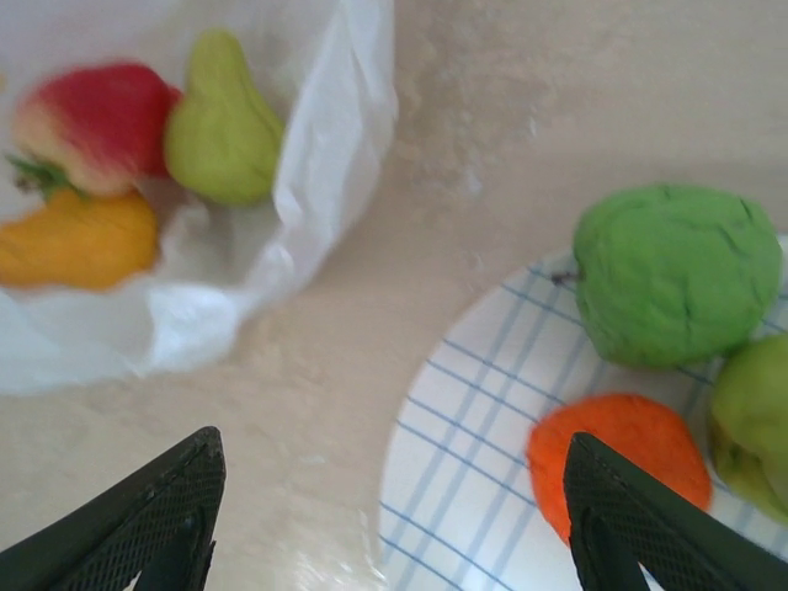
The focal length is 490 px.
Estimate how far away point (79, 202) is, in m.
0.251
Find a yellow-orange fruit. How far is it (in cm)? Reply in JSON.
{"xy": [74, 240], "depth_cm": 24.9}
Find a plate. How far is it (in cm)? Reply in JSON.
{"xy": [468, 493], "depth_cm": 21.5}
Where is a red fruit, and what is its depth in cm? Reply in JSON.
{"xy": [92, 121], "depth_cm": 23.1}
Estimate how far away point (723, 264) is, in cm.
14.6
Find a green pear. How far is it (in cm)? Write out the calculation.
Position in the image: (222, 123)
Opposite edges: (210, 200), (242, 50)
Apparent size = √((242 − 210)² + (200 − 50)²) = 153 px
Real size ≈ 8.1 cm
Depth = focal length × real size / apparent size = 490 × 8.1 / 153 = 25.9 cm
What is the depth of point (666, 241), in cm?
15.1
